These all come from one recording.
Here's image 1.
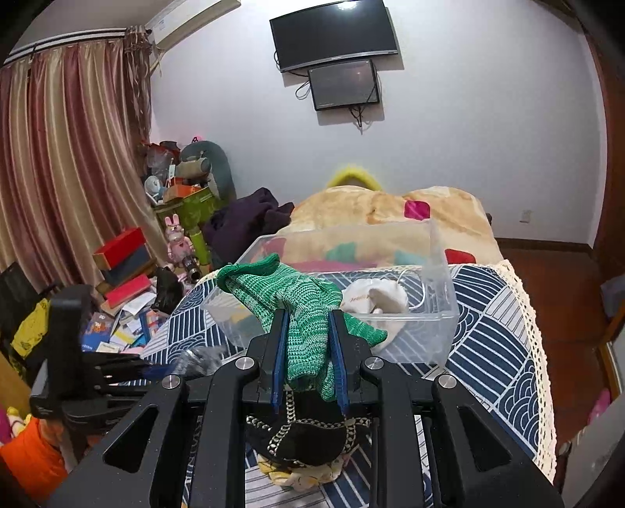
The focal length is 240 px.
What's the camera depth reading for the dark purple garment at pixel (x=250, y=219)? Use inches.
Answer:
29.6 inches
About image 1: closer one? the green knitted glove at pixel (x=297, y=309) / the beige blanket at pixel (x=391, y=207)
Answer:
the green knitted glove
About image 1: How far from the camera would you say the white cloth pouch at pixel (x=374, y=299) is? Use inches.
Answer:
8.7 inches
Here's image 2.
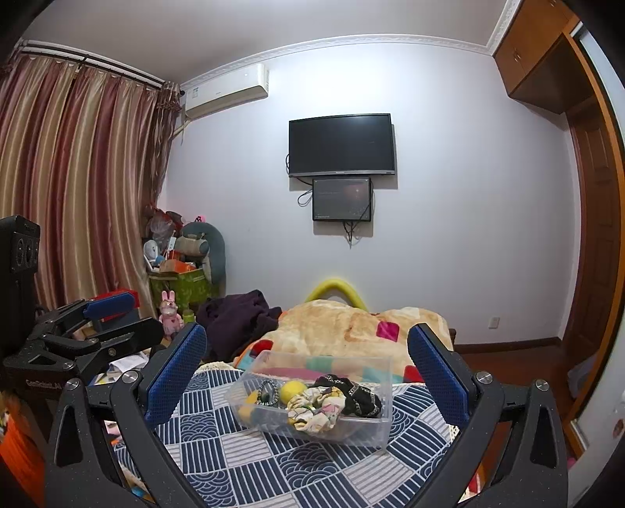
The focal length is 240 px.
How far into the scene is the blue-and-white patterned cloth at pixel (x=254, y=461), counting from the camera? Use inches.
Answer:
9.9 inches
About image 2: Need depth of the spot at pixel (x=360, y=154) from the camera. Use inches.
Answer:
56.1 inches
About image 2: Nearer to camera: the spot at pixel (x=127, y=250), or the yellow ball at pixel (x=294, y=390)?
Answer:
the yellow ball at pixel (x=294, y=390)
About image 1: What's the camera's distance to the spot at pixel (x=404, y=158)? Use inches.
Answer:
50.4 inches
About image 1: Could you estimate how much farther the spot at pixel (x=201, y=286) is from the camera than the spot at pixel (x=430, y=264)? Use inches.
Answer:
6.0 inches
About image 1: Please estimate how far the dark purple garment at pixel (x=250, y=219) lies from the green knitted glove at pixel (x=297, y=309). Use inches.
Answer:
26.6 inches
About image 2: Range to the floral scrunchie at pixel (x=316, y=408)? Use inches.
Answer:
11.2 inches
